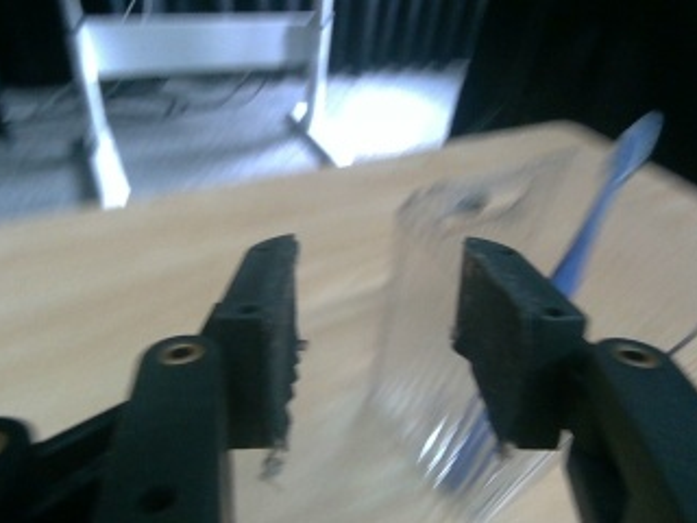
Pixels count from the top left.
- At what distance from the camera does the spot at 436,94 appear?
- 7.4 ft.
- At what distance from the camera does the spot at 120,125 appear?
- 5.4 ft.
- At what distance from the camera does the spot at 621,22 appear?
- 4.1 ft.
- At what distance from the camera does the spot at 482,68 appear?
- 4.4 ft.
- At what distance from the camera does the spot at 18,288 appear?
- 0.9 ft.
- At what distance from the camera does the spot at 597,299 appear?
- 1.1 ft.
